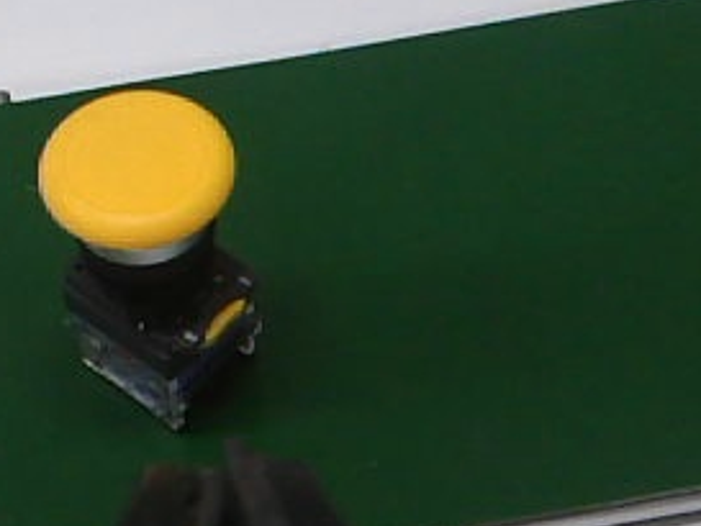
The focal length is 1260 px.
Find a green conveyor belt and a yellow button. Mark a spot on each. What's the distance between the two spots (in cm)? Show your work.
Green conveyor belt: pixel (586, 257), depth ≈ 31.4 cm
Yellow button: pixel (137, 173), depth ≈ 23.6 cm
Difference in the image plane ≈ 10.8 cm
Depth difference = 31.4 - 23.6 = 7.8 cm
Straight-line distance = √(difference in the image plane² + depth difference²) = √(10.8² + 7.8²) = 13.3 cm
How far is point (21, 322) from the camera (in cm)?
31.4
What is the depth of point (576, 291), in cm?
30.9
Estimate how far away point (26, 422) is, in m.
0.297
